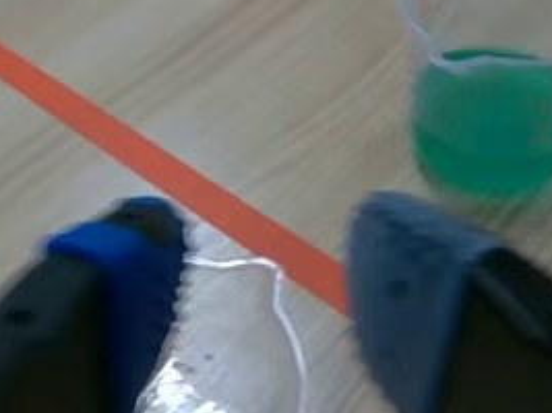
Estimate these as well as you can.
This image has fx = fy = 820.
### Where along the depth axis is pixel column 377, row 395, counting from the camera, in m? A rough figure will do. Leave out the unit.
0.31

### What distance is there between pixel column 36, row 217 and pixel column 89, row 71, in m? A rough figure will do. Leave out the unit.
0.11

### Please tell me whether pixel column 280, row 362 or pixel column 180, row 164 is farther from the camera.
pixel column 180, row 164

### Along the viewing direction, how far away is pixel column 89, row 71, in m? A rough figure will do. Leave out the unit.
0.45

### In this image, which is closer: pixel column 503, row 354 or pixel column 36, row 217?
pixel column 503, row 354

